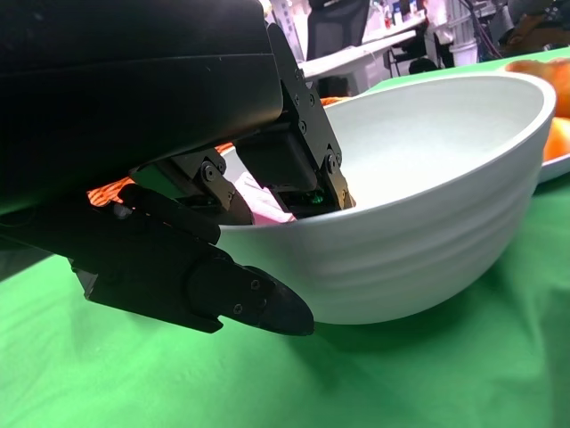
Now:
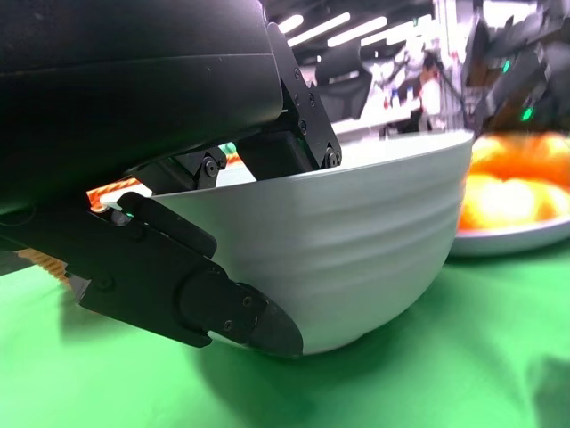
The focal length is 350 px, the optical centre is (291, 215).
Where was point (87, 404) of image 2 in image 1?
[166, 366]
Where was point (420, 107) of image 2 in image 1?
[425, 19]
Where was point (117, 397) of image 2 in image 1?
[189, 358]
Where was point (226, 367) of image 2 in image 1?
hidden
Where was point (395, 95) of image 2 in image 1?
[397, 10]
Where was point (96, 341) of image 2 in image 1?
hidden
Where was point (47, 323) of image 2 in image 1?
hidden
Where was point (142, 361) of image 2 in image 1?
hidden
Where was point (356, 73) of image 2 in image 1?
out of view
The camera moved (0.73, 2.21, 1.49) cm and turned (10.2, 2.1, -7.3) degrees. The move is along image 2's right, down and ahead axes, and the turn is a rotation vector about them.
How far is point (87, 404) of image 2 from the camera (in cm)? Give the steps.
Match in image 1: (166, 366)
Lens distortion: small
Without the rotation = (166, 366) rotated by (-10.2, -2.1, 7.3) degrees = (114, 429)
Shift in x = 114 - 87 = 27 px
Pixels from centre = 114 - 291 = -177 px
Depth = (focal length × move right - pixels from centre × move ahead) / shift = (350 × 0.73 - (-177) × 1.49) / 27 = (255.5 - (-263.73)) / 27 = 519.23 / 27 = 19.2 cm
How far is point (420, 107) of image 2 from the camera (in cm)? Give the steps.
Match in image 1: (425, 19)
Lens distortion: small
Without the rotation = (425, 19) rotated by (-10.2, -2.1, 7.3) degrees = (419, 112)
Shift in y = 112 - 107 = 5 px, too small to triangulate
Depth by eye ≈ 274.3 cm
